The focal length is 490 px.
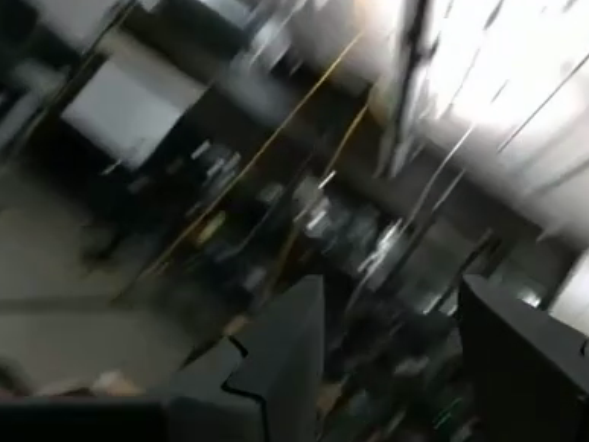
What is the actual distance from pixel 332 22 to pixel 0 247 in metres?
2.89

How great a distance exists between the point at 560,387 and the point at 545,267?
5125 mm

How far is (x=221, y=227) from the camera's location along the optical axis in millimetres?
4581

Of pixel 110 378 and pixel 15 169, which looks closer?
pixel 110 378

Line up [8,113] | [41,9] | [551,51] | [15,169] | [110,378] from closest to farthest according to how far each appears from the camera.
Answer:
1. [110,378]
2. [551,51]
3. [41,9]
4. [8,113]
5. [15,169]

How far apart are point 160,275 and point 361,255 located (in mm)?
1832

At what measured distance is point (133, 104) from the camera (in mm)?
4710

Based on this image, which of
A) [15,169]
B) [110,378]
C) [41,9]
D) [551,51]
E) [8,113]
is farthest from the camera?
[15,169]

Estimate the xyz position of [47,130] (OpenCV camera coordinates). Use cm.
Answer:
(-235.5, -87.5, 497.1)

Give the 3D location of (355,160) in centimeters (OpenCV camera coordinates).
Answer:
(58.2, -56.9, 462.9)

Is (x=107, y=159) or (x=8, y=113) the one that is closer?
(x=8, y=113)

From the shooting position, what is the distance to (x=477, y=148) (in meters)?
4.28

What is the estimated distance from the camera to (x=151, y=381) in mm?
3199

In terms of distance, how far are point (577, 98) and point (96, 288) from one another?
3725 millimetres

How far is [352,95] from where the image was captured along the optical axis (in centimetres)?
466.5

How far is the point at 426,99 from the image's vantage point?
313.2 centimetres

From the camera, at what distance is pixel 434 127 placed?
445.8 cm

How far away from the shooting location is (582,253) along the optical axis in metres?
4.48

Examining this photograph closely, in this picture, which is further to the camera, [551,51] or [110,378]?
[551,51]

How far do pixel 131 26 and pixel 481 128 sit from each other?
10.822ft

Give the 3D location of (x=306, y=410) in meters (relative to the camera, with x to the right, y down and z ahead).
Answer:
(0.002, 0.031, 0.082)

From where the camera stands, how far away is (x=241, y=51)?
4652 mm

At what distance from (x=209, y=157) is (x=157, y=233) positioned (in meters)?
0.87
